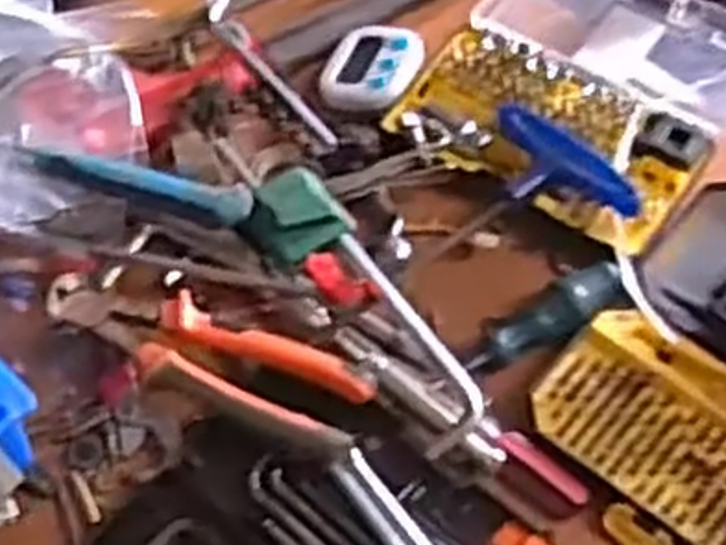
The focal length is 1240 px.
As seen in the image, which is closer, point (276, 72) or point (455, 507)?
point (455, 507)

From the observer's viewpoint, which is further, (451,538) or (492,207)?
(492,207)

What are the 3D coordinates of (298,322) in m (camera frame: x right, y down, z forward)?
(-0.039, 0.030, 0.738)

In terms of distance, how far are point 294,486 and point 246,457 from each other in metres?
0.033

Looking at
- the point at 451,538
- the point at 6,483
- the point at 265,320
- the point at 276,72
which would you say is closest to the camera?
the point at 6,483

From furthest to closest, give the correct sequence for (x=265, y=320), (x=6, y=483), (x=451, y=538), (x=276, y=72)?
(x=276, y=72) > (x=265, y=320) > (x=451, y=538) > (x=6, y=483)

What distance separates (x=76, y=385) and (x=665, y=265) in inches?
14.26

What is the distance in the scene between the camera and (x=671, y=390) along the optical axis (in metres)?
0.712

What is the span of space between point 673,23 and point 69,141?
1.379ft

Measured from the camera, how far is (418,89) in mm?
824

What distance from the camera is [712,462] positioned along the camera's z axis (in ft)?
2.272

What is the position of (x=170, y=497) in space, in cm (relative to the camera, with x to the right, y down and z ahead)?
(-10.7, 12.5, 67.8)

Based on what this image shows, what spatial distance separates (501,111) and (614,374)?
189 mm

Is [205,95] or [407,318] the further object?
[205,95]

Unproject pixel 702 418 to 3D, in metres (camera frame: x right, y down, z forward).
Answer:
(0.188, 0.081, 0.705)

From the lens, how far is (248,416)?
66.9 centimetres

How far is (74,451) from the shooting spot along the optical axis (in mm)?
705

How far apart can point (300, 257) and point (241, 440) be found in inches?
4.49

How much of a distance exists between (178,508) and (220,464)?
36mm

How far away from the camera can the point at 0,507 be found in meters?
0.579

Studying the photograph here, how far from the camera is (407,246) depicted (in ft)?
2.505

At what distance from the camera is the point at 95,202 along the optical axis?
0.751 m

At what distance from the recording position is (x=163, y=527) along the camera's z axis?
66.3 cm
